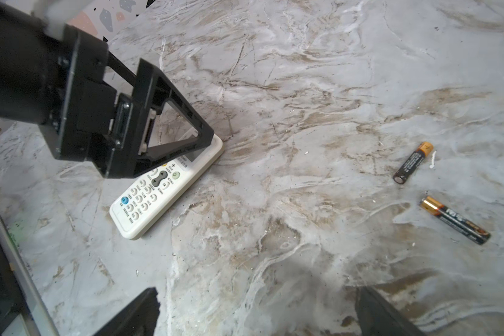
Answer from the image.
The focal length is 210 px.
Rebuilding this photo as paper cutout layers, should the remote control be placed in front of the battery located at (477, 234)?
no
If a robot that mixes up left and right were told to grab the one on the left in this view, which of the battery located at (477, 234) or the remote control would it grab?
the battery
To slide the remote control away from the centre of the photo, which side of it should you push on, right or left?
right
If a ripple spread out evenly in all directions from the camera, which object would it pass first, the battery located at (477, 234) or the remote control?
the battery
